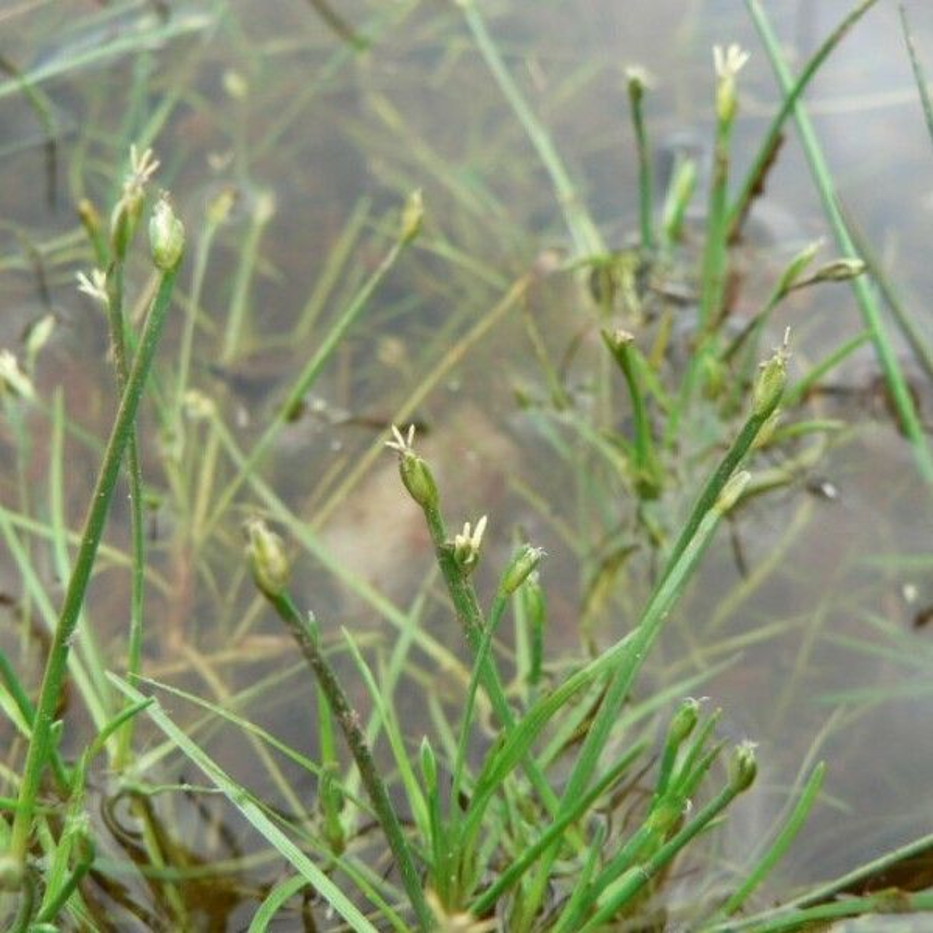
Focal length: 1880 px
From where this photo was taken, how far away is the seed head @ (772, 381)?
Approx. 93 mm.
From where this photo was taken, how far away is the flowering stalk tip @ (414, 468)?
Approx. 93 mm.
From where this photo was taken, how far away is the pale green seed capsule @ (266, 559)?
Approx. 88 mm.
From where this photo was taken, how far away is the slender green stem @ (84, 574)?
Approx. 96 mm.
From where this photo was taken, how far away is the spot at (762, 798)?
Approx. 126 mm.
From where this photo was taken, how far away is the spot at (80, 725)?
Approx. 128 mm.
